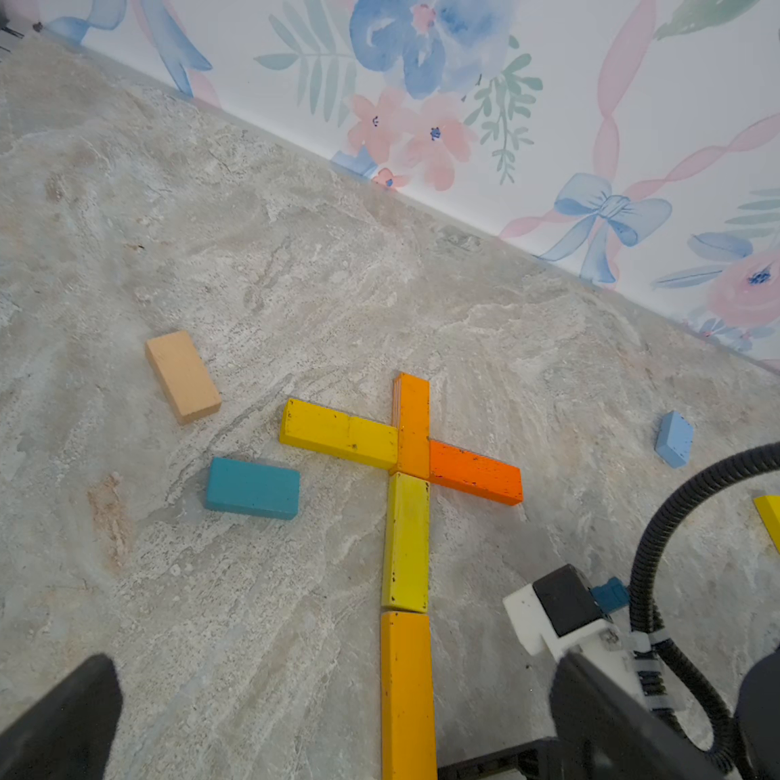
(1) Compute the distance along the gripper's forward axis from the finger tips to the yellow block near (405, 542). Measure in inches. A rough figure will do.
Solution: Around 7 in to go.
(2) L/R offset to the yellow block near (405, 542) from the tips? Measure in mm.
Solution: 46 mm right, more or less.
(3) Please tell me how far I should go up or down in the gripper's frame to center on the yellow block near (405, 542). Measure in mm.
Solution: Go 131 mm down.
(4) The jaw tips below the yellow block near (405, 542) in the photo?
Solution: Yes.
